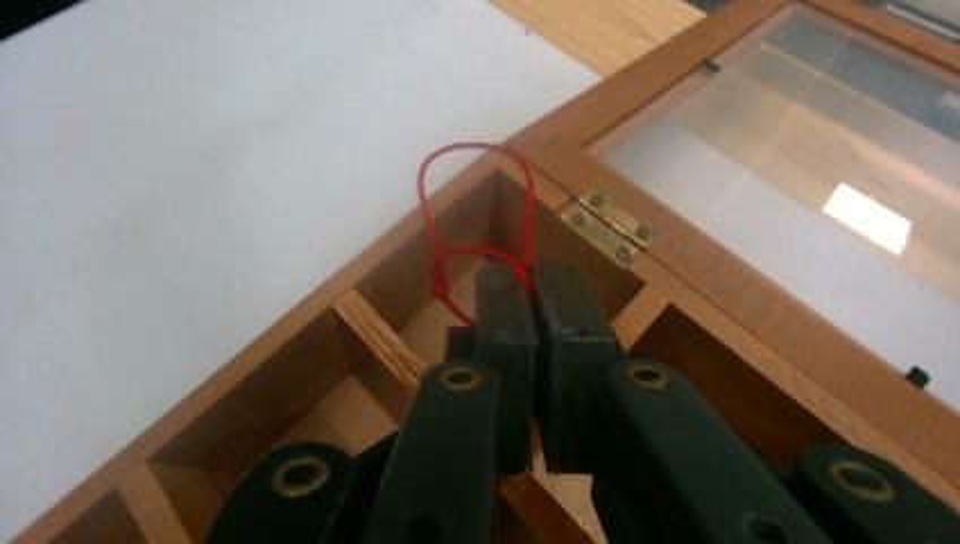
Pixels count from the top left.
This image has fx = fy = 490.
For the little brass hinge to get to the wooden box at [318, 384], it must be dragged across the image to the left.
the on-screen vertical direction for getting the little brass hinge to the wooden box at [318, 384] is down
